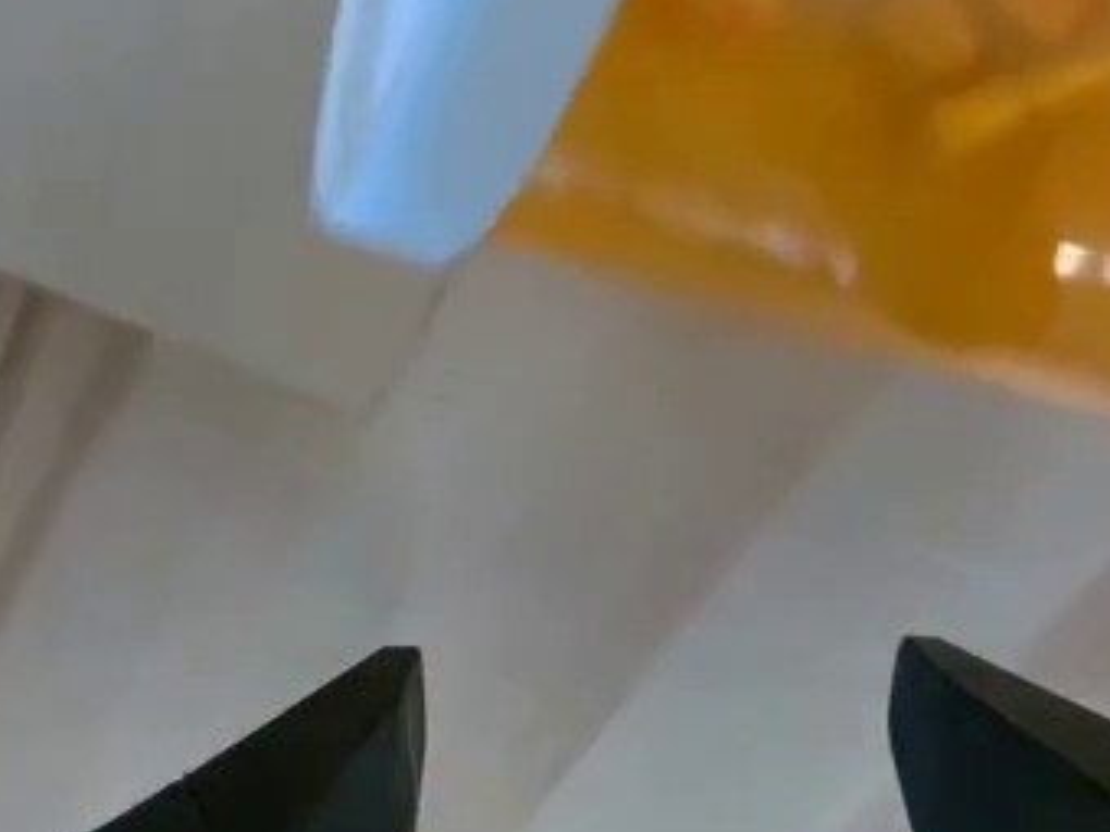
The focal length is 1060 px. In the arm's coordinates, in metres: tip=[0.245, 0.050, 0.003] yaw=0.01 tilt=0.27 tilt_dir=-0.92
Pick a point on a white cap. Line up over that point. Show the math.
White cap: pixel (478, 1)
Spot straight below the gripper: (639, 614)
Offset right in the picture ~ -0.018 m
Offset up in the picture ~ 0.067 m
Picture right, in the arm's axes = (cos(yaw), sin(yaw)) = (cos(0.01), sin(0.01)) = (1.000, 0.010)
Picture up, in the arm's axes = (-sin(yaw), cos(yaw)) = (-0.010, 1.000)
Move = offset right * picture right + offset up * picture up = -0.018 * (1.000, 0.010) + 0.067 * (-0.010, 1.000) = (-0.019, 0.067) m
Target = tip + move = (0.245, 0.050) + (-0.019, 0.067) = (0.226, 0.117) m
Distance to move = sqrt((-0.019)**2 + 0.067**2) = 0.070 m
Lined up already (within 0.02 m)? 0.070 >= 0.02, so no
